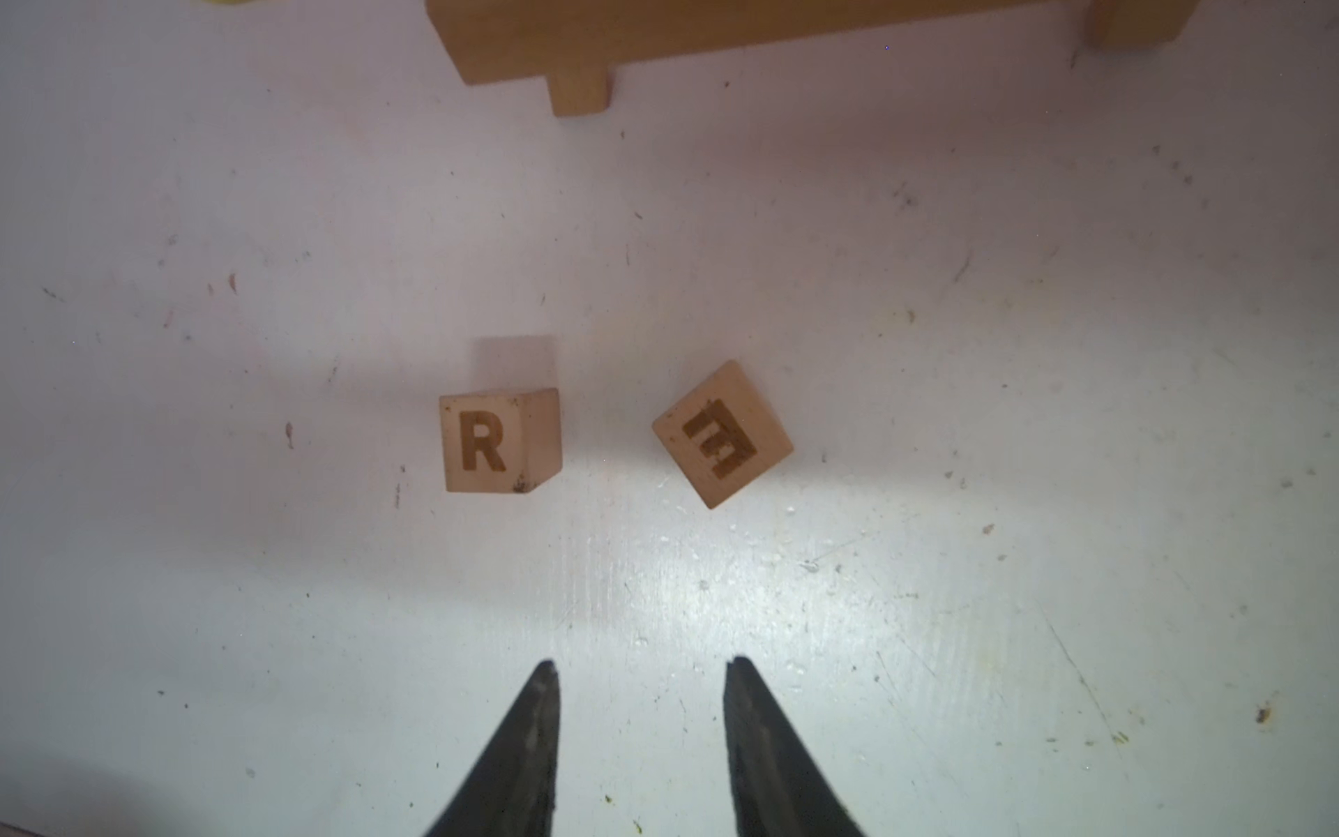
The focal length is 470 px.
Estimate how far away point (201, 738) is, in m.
0.24
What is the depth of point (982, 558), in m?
0.15
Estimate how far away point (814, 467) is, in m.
0.16
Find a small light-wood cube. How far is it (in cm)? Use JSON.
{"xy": [722, 437], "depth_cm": 13.6}
